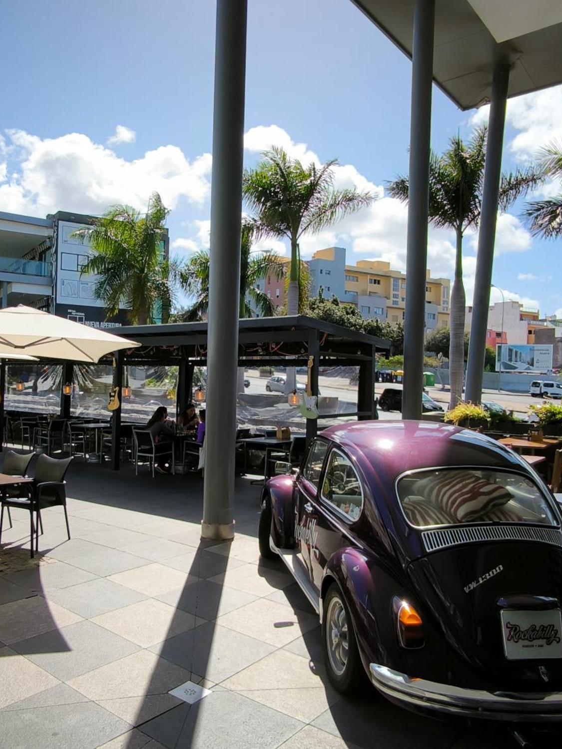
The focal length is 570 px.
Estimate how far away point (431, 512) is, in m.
3.37
